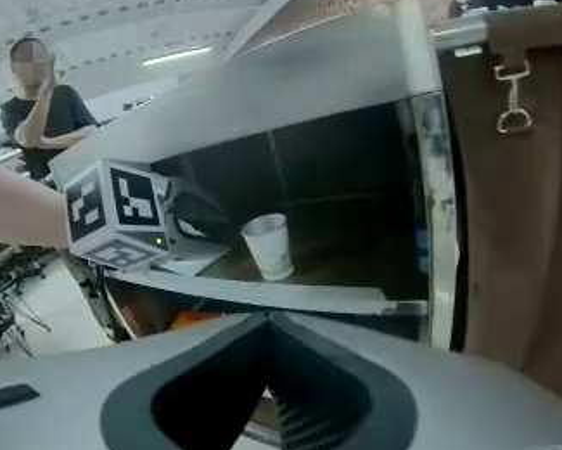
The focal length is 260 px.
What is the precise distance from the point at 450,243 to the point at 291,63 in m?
0.212

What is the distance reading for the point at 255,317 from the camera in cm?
11.2

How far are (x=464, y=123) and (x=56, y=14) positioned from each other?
3.255 metres

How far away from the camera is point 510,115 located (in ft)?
0.524

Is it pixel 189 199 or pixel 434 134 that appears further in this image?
pixel 189 199

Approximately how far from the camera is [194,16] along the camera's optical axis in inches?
96.66

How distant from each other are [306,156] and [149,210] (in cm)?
47.8

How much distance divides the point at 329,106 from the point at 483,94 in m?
0.128

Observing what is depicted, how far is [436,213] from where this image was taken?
20.7 centimetres

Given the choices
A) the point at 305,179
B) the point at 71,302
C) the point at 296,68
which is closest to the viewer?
the point at 296,68

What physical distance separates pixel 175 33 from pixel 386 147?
3.692m

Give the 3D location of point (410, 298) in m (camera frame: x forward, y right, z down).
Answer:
(0.277, 0.144, 0.086)

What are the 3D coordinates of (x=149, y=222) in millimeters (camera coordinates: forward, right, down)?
(222, -118, 0)

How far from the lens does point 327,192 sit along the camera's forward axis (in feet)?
2.153

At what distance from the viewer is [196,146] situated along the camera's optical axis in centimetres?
26.8

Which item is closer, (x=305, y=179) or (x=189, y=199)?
(x=189, y=199)

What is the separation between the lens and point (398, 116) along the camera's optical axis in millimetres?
506

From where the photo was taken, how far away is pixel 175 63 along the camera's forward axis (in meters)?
3.175

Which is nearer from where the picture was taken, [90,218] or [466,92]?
[466,92]

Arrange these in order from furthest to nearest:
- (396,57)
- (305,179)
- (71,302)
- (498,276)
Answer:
1. (71,302)
2. (305,179)
3. (498,276)
4. (396,57)

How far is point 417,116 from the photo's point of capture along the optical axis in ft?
0.581

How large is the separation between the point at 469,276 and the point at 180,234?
31.3cm

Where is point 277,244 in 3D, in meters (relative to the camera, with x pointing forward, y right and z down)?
(0.369, -0.005, 0.028)
